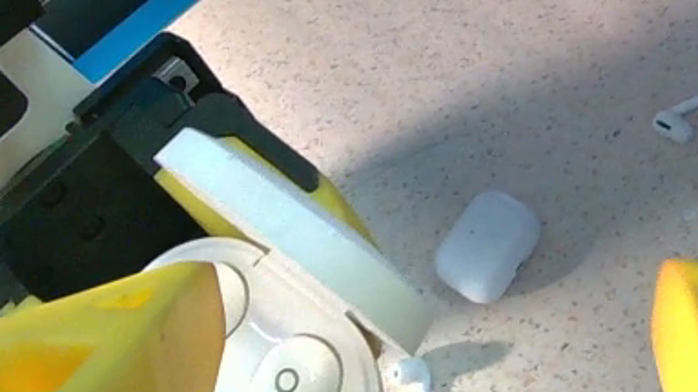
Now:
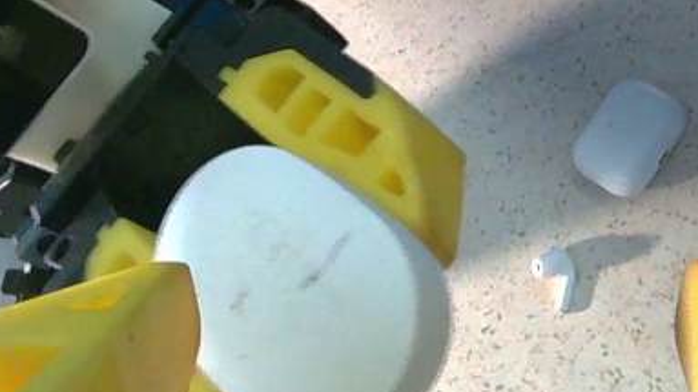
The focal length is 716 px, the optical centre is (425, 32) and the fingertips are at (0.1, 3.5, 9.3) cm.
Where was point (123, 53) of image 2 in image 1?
[44, 122]
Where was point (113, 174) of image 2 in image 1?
[16, 248]
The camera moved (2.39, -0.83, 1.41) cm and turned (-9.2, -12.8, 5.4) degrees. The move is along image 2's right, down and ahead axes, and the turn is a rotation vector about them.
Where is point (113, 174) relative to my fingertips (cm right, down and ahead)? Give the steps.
Match in image 1: (16, 248)
Lens distortion: small
With the camera's turn undone = (16, 248) rotated by (9.2, 12.8, -5.4) degrees = (231, 139)
Parallax in x = 231 - 113 = 118 px
Pixels from centre = 231 - 425 = -194 px
Depth = (focal length * move right - pixels from centre * move ahead) / parallax = (716 * 2.39 - (-194) * 1.41) / 118 = (1711.24 - (-273.54)) / 118 = 1984.78 / 118 = 16.8 cm
Right of the camera = (x - centre x) * depth / focal length = (113 - 425) * 16.8 / 716 = -7.3 cm
Down from the camera = (y - centre y) * depth / focal length = (174 - 32) * 16.8 / 716 = 3.3 cm
Offset = (right, down, depth) - fingertips = (-7.3, 3.3, 16.8) - (0.1, 3.5, 9.3) = (-7.4, -0.2, 7.5) cm
Between the fingers? no
